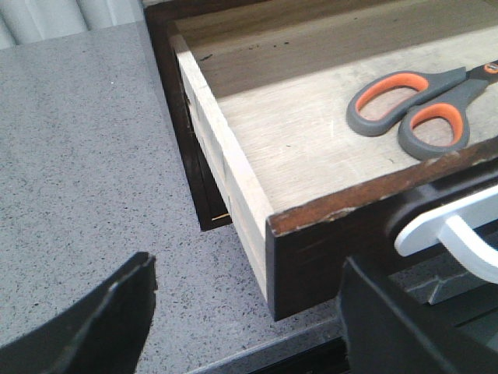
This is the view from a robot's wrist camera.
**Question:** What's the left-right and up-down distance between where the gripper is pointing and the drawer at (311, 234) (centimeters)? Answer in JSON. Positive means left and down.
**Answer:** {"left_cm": -2.3, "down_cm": -0.2}

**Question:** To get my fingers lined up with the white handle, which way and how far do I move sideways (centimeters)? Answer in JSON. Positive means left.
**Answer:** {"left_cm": -8.3}

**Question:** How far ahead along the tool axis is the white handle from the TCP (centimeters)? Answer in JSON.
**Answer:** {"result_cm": 4.4}

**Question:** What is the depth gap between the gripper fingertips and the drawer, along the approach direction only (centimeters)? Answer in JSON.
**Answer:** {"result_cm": 2.4}

